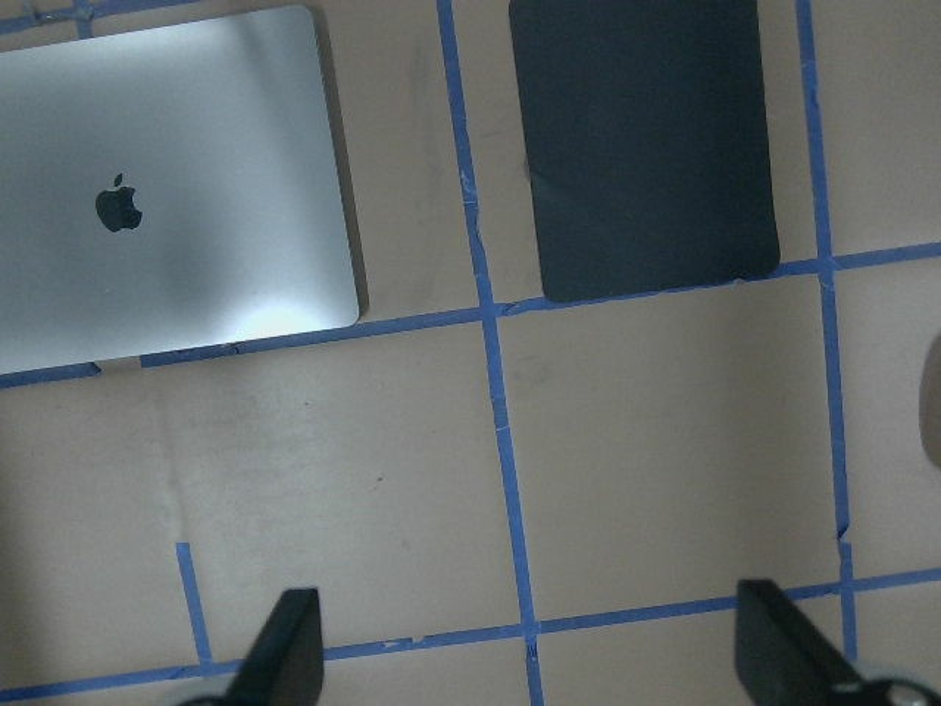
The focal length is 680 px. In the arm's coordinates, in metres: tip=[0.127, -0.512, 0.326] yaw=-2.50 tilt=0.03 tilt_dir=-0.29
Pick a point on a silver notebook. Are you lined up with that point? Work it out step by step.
Silver notebook: at (177, 191)
Where the gripper would land: (501, 403)
Error right in the picture ≈ -0.218 m
Error up in the picture ≈ 0.151 m
Picture right, in the arm's axes = (cos(yaw), sin(yaw)) = (cos(-2.50), sin(-2.50)) = (-0.801, -0.598)
Picture up, in the arm's axes = (-sin(yaw), cos(yaw)) = (0.598, -0.801)
Move = error right × picture right + error up × picture up = -0.218 × (-0.801, -0.598) + 0.151 × (0.598, -0.801) = (0.265, 0.009) m
Goal = tip + move = (0.127, -0.512) + (0.265, 0.009) = (0.392, -0.503) m
Distance to move = √(0.265² + 0.009²) = 0.265 m
Lined up (within 0.02 m)? 0.265 ≥ 0.02, so no
